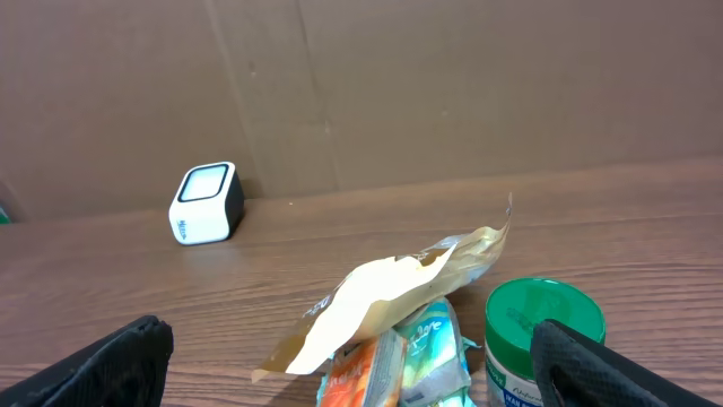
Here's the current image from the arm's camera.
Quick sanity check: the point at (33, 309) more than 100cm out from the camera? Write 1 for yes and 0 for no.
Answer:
0
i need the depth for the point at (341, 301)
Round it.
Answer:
21cm
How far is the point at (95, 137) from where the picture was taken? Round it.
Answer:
71cm
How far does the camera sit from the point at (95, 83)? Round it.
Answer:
66cm
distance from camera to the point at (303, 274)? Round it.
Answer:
44cm
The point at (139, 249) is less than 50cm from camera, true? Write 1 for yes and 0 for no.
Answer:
0
